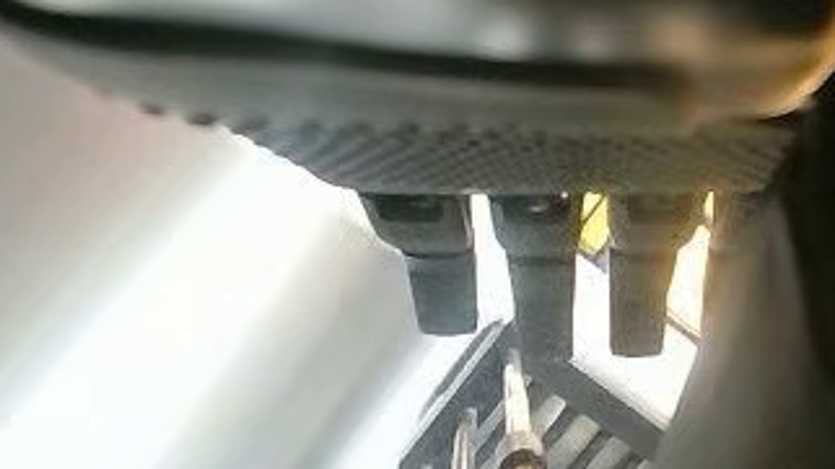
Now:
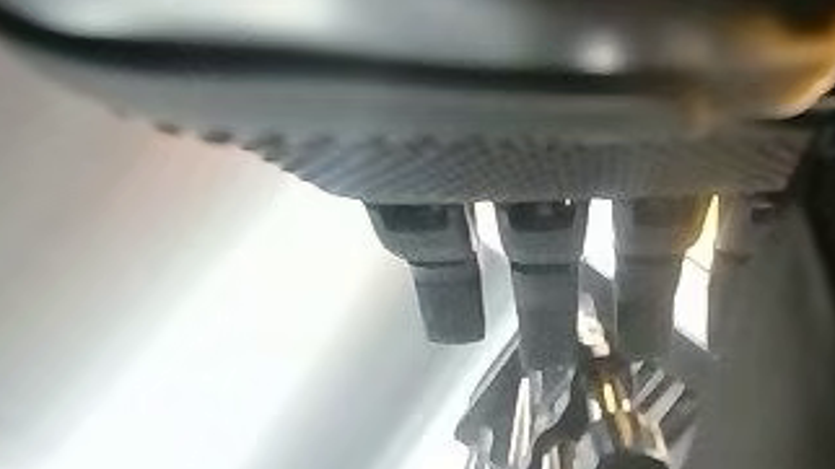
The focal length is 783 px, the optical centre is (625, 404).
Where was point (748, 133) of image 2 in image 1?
on the gripper
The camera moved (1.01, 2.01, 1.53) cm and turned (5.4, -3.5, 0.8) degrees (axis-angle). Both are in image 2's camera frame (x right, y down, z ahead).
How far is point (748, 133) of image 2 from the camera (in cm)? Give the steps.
Match in image 1: it moves with the camera, so can't triangulate
Estimated depth ≈ 6.2 cm
